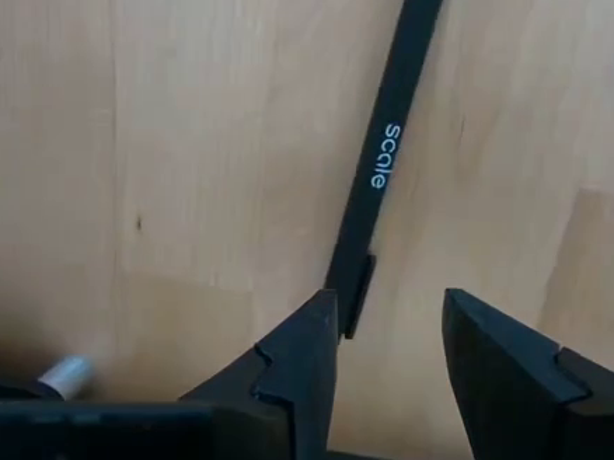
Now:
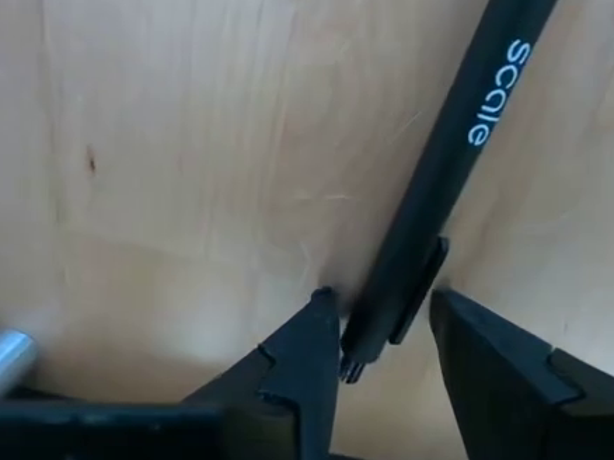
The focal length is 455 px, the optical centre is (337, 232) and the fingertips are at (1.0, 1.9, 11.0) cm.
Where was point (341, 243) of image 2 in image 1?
[307, 265]
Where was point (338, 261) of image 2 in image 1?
[307, 279]
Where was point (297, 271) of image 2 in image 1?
[281, 289]
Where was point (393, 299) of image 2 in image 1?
[344, 302]
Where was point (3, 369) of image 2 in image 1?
[64, 386]
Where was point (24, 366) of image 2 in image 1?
[81, 386]
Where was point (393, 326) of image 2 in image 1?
[344, 322]
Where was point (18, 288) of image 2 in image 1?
[85, 321]
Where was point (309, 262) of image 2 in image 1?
[288, 282]
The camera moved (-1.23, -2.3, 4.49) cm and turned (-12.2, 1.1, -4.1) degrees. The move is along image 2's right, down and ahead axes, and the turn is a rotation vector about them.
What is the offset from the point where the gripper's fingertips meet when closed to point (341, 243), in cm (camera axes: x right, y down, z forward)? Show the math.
Match in image 1: (307, 265)
Lens distortion: small
Corrected for the turn = (307, 265) rotated by (12.2, -1.1, 4.1) degrees = (299, 165)
Disparity in y = 165 - 243 = -78 px
Pixels from centre = 165 - 232 = -67 px
Depth = (focal length × move down - pixels from centre × move ahead) / disparity = (455 × (-2.3) - (-67) × 4.49) / (-78) = (-1046.5 - (-300.83)) / (-78) = -745.67 / (-78) = 9.6 cm
Right of the camera = (x - centre x) × depth / focal length = (341 - 337) × 9.6 / 455 = 0.1 cm
Down from the camera = (y - centre y) × depth / focal length = (243 - 232) × 9.6 / 455 = 0.2 cm
From the fingertips = (right, down, depth) - fingertips = (0.1, 0.2, 9.6) - (1.0, 1.9, 11.0) = (-0.9, -1.7, -1.4) cm
Would closing now pinch that exact spot? no
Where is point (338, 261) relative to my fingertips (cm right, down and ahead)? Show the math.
Match in image 1: (307, 279)
Lens distortion: small
Corrected for the turn = (307, 279) rotated by (12.2, -1.1, 4.1) degrees = (298, 179)
Disparity in y = 179 - 261 = -82 px
Pixels from centre = 179 - 232 = -53 px
Depth = (focal length × move down - pixels from centre × move ahead) / disparity = (455 × (-2.3) - (-53) × 4.49) / (-82) = (-1046.5 - (-237.97)) / (-82) = -808.53 / (-82) = 9.9 cm
Right of the camera = (x - centre x) × depth / focal length = (338 - 337) × 9.9 / 455 = 0.0 cm
Down from the camera = (y - centre y) × depth / focal length = (261 - 232) × 9.9 / 455 = 0.6 cm
From the fingertips = (right, down, depth) - fingertips = (0.0, 0.6, 9.9) - (1.0, 1.9, 11.0) = (-1.0, -1.3, -1.1) cm
Would closing now pinch that exact spot? maybe
